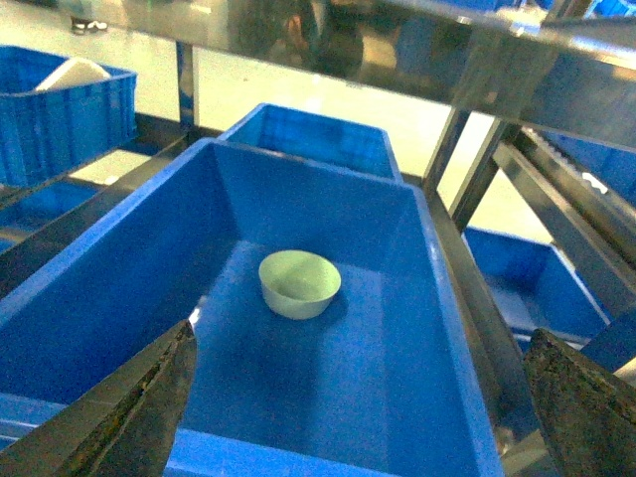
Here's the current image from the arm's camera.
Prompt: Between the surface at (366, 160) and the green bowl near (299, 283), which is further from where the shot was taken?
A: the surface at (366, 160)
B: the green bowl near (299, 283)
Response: A

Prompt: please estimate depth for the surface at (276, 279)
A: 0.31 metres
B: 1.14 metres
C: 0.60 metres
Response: C

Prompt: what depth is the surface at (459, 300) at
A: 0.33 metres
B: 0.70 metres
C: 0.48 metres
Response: B

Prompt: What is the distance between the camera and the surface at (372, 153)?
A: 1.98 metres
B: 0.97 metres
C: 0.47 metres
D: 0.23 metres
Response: B

